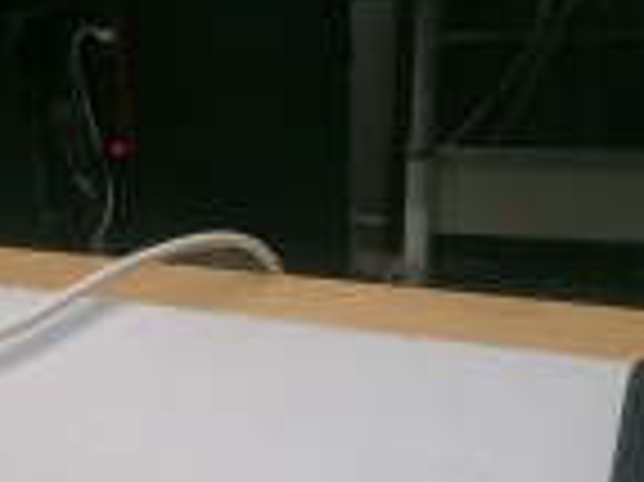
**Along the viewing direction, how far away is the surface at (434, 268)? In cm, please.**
200.8 cm

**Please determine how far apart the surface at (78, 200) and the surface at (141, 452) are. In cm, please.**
184.4 cm

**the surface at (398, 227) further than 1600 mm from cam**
yes

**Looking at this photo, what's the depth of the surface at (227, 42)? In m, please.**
1.968 m

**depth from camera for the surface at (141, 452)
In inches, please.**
13.0 in

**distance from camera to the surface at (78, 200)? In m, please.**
2.106 m

